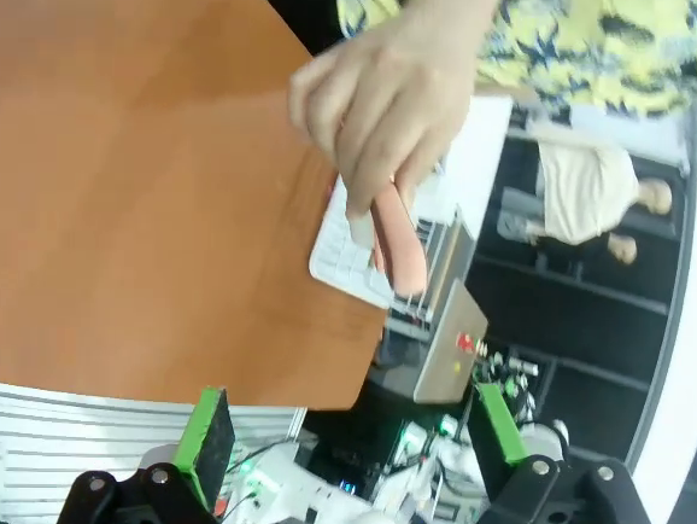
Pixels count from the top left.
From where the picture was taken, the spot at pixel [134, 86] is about 428 millimeters away.
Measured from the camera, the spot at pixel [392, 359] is 2458 millimeters away.
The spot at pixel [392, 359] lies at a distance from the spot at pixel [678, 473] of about 3384 millimeters.
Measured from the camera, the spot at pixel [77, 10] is 337 millimeters away.
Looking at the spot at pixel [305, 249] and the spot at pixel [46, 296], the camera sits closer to the spot at pixel [46, 296].
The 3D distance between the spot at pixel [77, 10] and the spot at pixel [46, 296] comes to 305 millimeters.
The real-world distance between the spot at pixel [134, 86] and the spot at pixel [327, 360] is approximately 709 millimeters.
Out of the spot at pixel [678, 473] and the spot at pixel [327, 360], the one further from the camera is the spot at pixel [678, 473].
